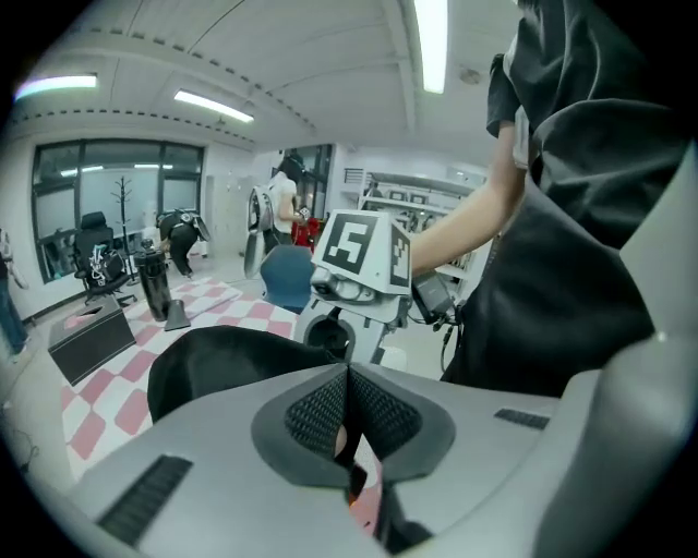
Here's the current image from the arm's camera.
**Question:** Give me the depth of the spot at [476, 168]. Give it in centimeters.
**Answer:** Relative to the camera, the spot at [476, 168] sits at a depth of 257 centimeters.

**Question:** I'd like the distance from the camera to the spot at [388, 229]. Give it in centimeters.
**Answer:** The depth of the spot at [388, 229] is 12 centimeters.

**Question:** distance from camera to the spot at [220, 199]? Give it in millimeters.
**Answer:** Measured from the camera, the spot at [220, 199] is 2799 millimeters away.

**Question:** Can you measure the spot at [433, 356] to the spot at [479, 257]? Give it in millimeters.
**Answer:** The estimated distance from the spot at [479, 257] to the spot at [433, 356] is 1879 millimeters.

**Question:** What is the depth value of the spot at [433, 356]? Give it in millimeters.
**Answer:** The range from the camera to the spot at [433, 356] is 1550 millimeters.

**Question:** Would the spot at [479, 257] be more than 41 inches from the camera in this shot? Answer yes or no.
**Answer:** yes

